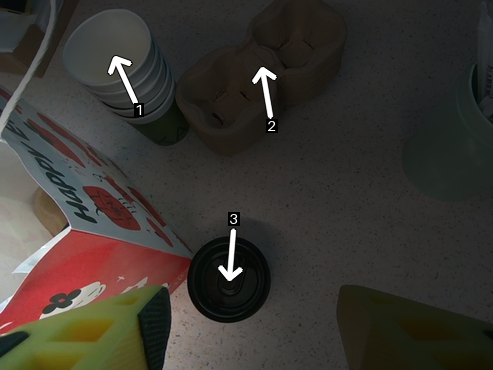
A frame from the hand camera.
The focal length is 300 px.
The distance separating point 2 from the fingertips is 0.299 m.
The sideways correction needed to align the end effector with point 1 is 0.139 m left.
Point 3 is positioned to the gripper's left.
